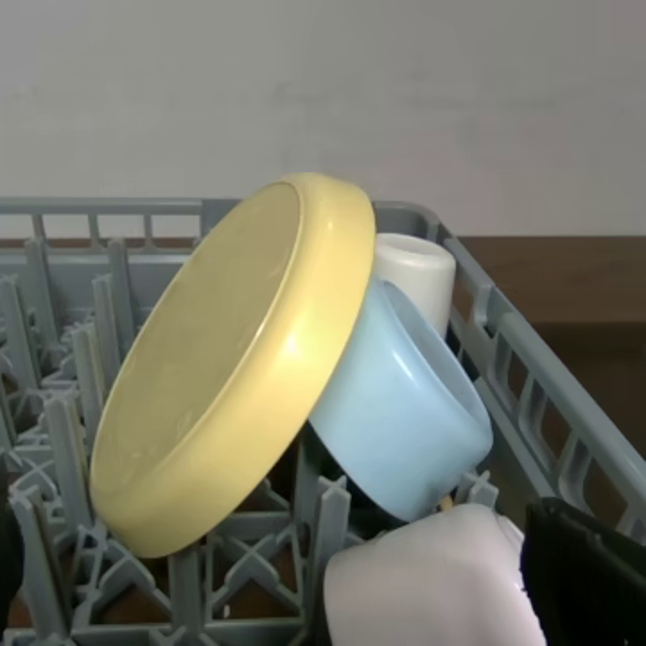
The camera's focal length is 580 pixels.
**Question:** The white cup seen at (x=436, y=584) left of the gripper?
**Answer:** no

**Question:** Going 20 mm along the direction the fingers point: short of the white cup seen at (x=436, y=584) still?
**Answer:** yes

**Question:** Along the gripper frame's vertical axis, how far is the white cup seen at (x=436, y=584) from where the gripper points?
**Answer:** down 58 mm

